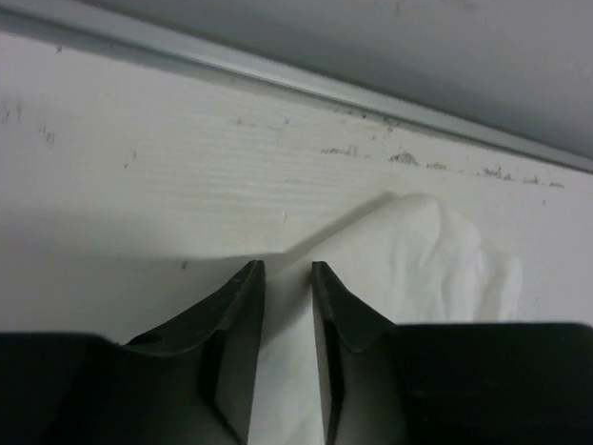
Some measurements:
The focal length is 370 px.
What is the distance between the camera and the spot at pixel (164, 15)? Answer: 162 millimeters, roughly.
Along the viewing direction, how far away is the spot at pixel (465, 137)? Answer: I'd estimate 239 millimeters.
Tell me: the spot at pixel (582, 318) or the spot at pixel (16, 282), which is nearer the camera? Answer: The spot at pixel (16, 282) is in front.
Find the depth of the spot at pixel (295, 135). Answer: About 162 millimeters from the camera.
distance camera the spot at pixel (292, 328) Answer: Its depth is about 154 millimeters.
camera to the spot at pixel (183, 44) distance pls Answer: That's 153 millimeters.
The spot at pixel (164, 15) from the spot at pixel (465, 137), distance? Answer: Roughly 188 millimeters.
